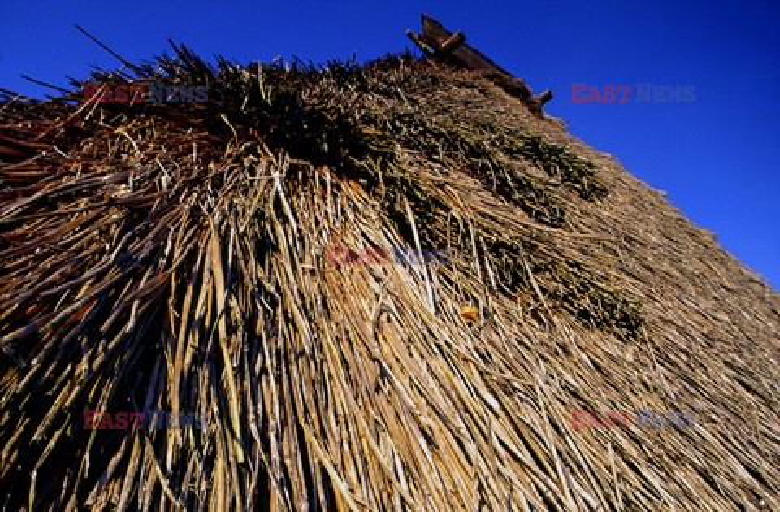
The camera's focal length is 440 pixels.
estimated width of the wooden plank: 0.26 m
depth to the wooden plank: 4.85 m
